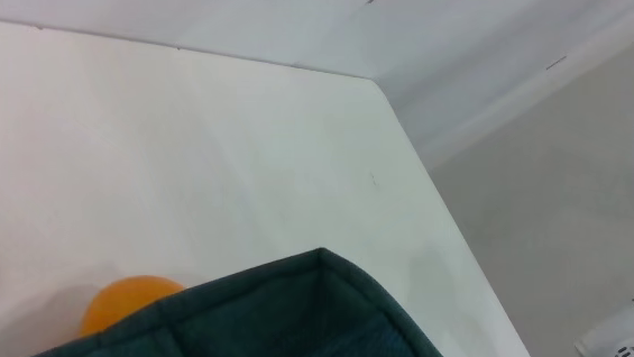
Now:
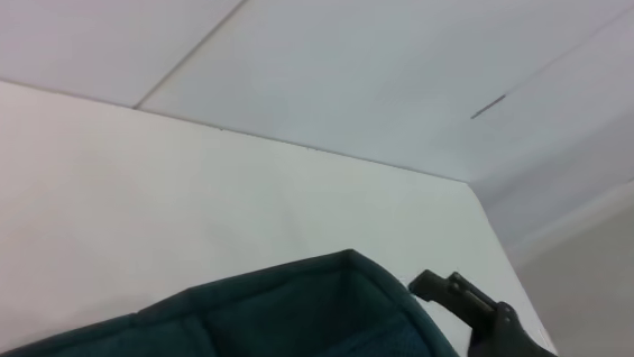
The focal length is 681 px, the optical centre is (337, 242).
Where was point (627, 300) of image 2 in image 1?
[541, 196]
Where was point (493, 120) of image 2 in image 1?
[391, 7]
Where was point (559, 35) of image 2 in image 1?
out of view
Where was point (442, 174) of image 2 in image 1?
[341, 72]
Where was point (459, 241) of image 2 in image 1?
[361, 148]
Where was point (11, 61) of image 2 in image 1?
out of view
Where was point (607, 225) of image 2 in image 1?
[522, 120]
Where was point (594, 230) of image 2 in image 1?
[508, 126]
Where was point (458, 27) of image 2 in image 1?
out of view
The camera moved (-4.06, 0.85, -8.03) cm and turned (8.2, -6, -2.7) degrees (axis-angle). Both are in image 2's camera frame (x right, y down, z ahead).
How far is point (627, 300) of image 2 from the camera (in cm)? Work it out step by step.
In image 1: (541, 196)
Lens distortion: small
Corrected for the turn = (541, 196) rotated by (-8.2, 6, 2.7) degrees = (622, 306)
Disparity in y = 306 − 300 = 6 px, too small to triangulate
Depth by eye ≈ 150.5 cm
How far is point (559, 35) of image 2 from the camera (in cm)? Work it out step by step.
In image 1: out of view, so can't triangulate
Depth by eye ≈ 62.3 cm
